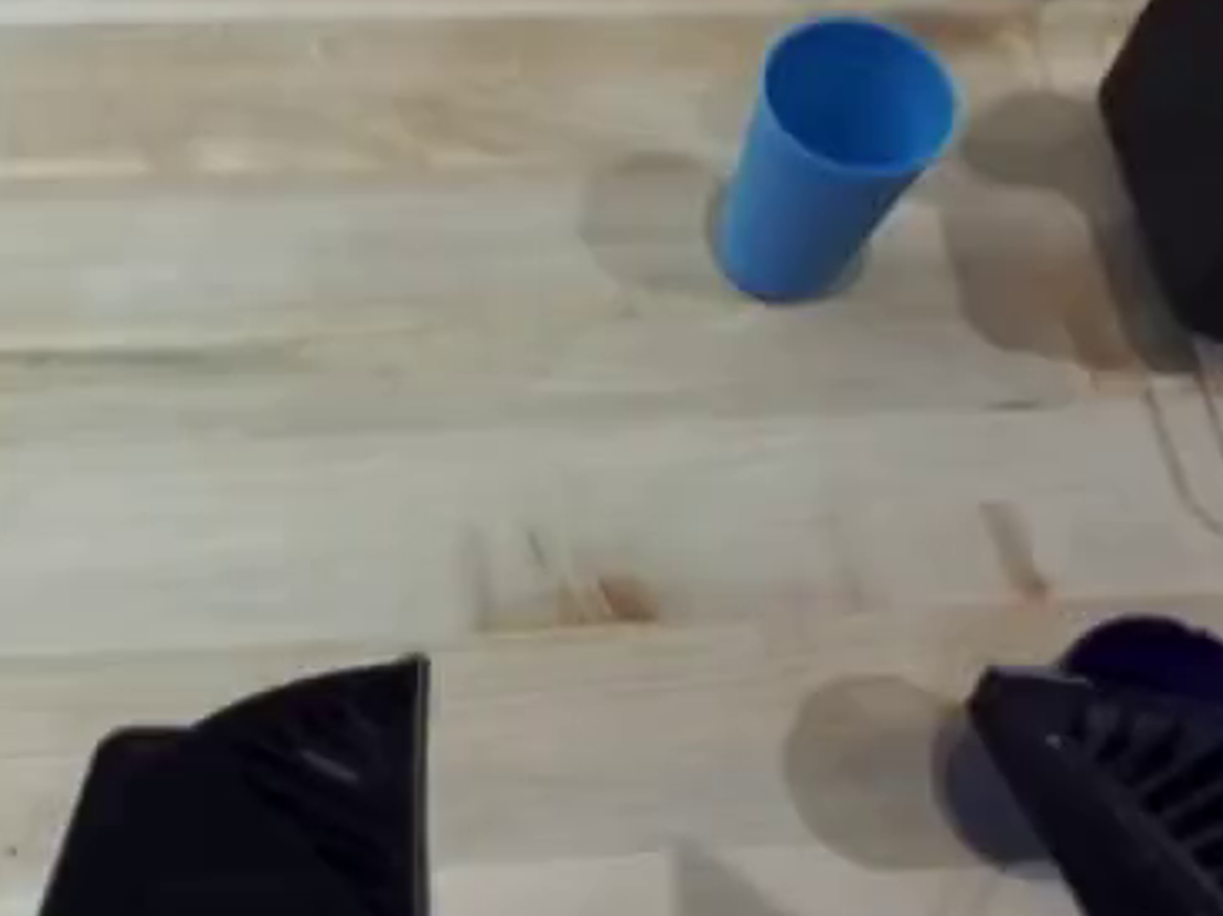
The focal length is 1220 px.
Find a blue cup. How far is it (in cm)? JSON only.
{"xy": [857, 105], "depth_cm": 50.4}
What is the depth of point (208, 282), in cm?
53.8
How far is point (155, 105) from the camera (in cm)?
57.2
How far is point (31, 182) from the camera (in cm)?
55.3
